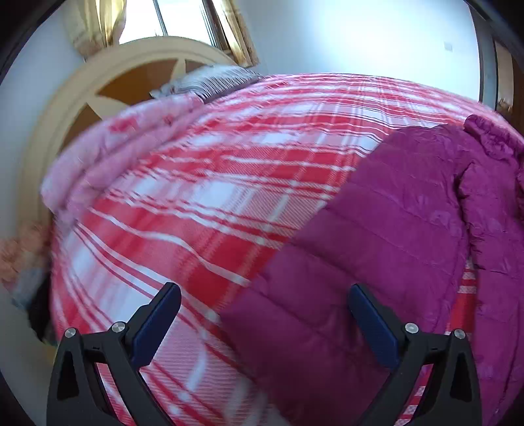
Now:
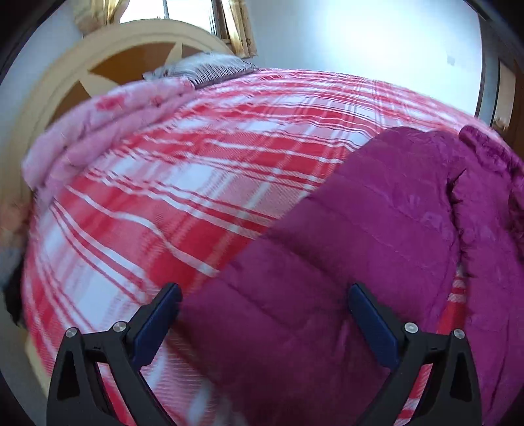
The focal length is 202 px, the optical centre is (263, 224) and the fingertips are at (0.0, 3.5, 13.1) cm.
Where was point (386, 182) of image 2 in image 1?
[394, 185]
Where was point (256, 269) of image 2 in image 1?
[283, 277]
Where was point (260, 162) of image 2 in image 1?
[278, 175]
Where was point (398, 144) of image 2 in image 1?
[404, 145]
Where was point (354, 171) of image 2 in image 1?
[364, 177]
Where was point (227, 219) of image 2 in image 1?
[252, 232]
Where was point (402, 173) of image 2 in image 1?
[409, 175]
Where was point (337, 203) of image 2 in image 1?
[350, 210]
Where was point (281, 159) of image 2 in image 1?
[297, 170]
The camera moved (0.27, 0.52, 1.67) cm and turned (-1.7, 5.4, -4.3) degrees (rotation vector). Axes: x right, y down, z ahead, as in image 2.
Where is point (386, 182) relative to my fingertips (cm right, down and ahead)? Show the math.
Match in image 1: (394, 185)
Lens distortion: too large to triangulate
Estimated depth: about 15.0 cm
Right of the camera: about 10.8 cm
Down from the camera: about -3.7 cm
Offset = (right, down, depth) - fingertips = (10.8, -3.7, 15.0) - (0.0, 3.5, 13.1) = (10.8, -7.2, 1.9) cm
Between the fingers? no
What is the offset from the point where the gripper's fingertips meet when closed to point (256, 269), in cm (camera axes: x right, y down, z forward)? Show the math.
Match in image 1: (283, 277)
Lens distortion: small
With the camera's turn undone = (283, 277) rotated by (1.7, -5.4, 4.3) degrees = (260, 271)
Shift in x = 260 - 256 = 4 px, too small to triangulate
Estimated depth: about 11.7 cm
Right of the camera = (x - centre x) * depth / focal length = (256 - 263) * 11.7 / 202 = -0.4 cm
Down from the camera = (y - centre y) * depth / focal length = (269 - 224) * 11.7 / 202 = 2.6 cm
Offset = (right, down, depth) - fingertips = (-0.4, 2.6, 11.7) - (0.0, 3.5, 13.1) = (-0.4, -0.9, -1.4) cm
Between the fingers? maybe
